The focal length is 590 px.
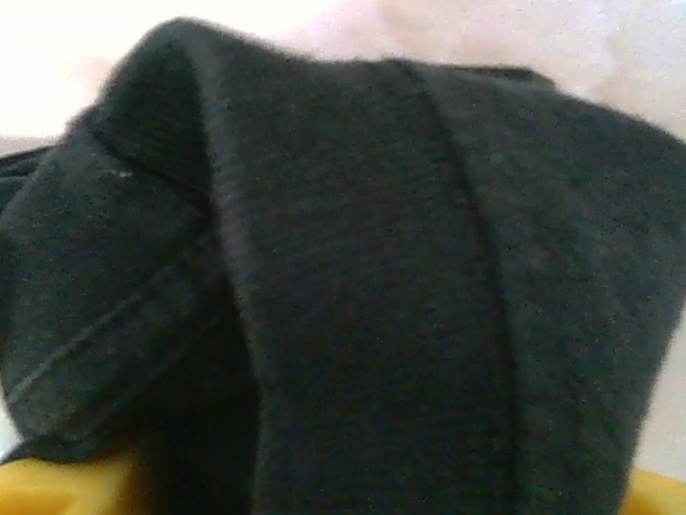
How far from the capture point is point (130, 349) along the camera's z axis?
0.231 feet

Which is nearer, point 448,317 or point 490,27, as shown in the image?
point 448,317

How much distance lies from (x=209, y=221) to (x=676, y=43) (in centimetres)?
7.3

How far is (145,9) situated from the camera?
97mm

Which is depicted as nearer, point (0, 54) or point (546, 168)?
point (546, 168)

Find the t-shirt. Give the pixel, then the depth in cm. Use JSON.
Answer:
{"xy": [398, 313], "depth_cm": 5.5}

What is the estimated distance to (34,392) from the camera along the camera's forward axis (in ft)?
0.24

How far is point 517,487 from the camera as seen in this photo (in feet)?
0.18

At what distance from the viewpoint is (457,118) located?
6.1cm

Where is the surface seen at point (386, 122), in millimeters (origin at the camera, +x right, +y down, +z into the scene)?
(4, -14, 60)

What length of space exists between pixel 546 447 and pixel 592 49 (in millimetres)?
62

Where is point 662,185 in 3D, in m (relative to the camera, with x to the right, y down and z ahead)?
(0.037, -0.009, 0.070)

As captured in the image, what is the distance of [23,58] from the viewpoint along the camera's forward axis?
0.10m

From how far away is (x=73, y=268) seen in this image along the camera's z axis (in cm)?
7.5

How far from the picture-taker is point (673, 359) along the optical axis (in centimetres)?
9.1

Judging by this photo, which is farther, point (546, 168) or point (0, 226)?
point (0, 226)

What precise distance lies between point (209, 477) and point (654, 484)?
57 millimetres

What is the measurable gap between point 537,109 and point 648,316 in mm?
25
